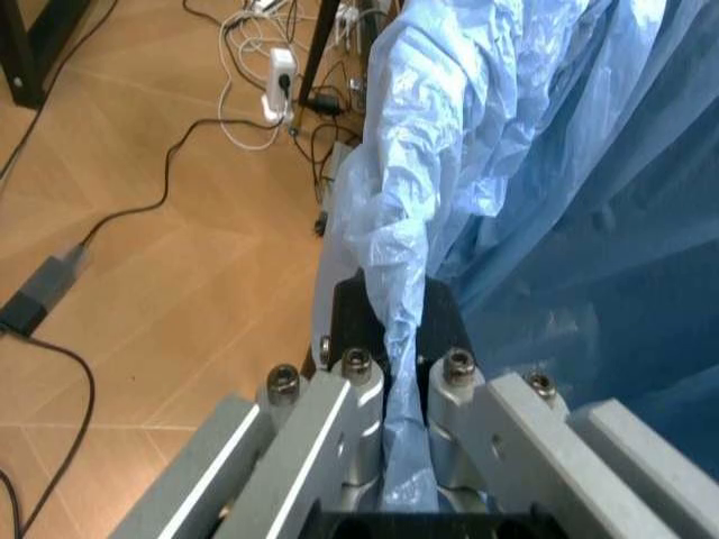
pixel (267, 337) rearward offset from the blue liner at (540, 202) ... 69.2 centimetres
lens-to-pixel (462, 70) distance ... 12.1 centimetres
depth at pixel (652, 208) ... 17.2 centimetres
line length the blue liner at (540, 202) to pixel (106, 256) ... 94.2 centimetres
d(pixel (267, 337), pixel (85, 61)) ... 87.9 centimetres
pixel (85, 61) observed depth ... 108.8 centimetres
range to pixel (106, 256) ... 83.4 centimetres
